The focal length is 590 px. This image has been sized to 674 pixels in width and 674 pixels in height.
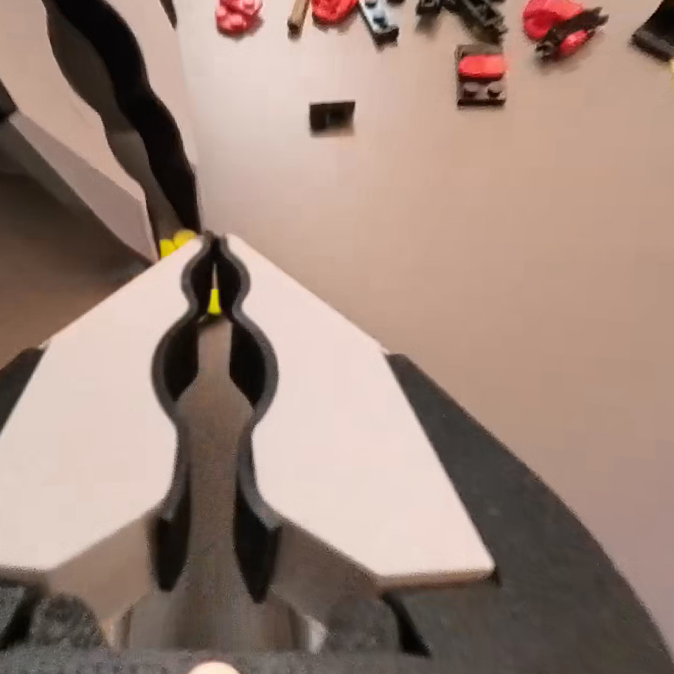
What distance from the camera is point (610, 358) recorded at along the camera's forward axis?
0.196 meters

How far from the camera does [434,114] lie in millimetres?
217

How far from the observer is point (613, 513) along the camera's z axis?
0.184 meters

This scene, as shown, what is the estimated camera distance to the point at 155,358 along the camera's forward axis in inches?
3.62

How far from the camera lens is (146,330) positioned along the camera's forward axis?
9.5 centimetres

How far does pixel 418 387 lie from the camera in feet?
0.306

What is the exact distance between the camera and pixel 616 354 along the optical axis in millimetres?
197

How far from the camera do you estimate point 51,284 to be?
190 millimetres

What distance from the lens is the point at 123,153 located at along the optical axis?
0.204 meters
